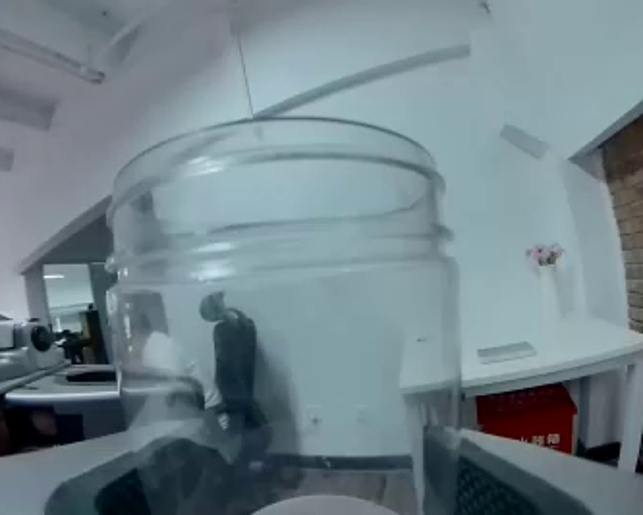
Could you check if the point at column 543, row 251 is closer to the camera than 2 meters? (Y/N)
Y
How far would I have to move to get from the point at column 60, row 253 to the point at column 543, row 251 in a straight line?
4.81 meters
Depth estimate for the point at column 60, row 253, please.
3.08 meters
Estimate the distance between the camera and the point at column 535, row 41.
0.91 meters
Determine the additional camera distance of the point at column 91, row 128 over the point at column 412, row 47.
0.88 meters
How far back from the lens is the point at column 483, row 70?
1.17 meters
